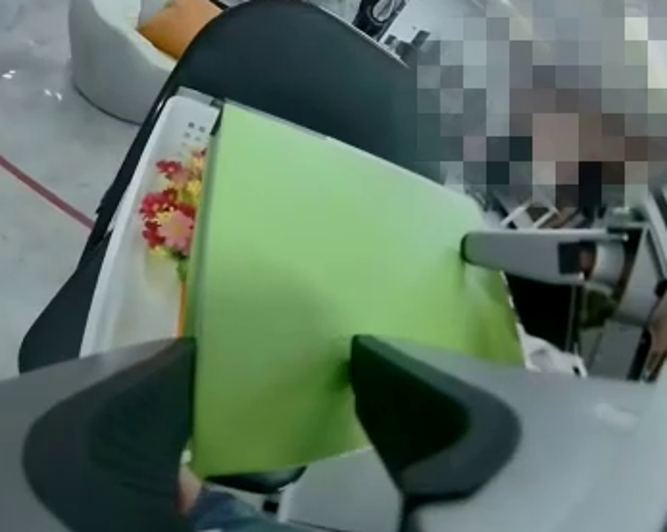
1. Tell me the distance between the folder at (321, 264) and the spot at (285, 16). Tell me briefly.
Close to 14.5 inches.
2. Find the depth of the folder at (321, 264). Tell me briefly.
4.7 inches or so.
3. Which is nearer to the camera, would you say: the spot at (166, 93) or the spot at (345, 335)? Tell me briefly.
The spot at (345, 335), I think.
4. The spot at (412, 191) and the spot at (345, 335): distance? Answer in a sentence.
I get 3.5 inches.
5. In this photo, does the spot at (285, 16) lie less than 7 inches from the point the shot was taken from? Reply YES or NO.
NO
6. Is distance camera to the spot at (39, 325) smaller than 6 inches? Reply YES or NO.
NO
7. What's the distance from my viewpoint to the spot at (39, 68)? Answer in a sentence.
It's 26.3 inches away.
